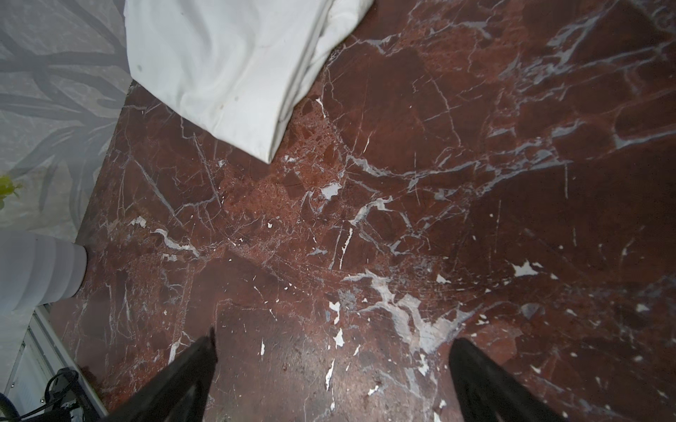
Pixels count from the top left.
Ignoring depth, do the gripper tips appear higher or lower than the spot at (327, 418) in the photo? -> The gripper tips are higher in the photo.
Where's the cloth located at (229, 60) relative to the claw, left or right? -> Going by the photo, left.
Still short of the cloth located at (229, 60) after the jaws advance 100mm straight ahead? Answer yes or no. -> yes
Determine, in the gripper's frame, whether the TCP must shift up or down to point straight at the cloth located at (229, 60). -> It's up.
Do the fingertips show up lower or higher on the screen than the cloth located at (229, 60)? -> The fingertips are lower in the picture.
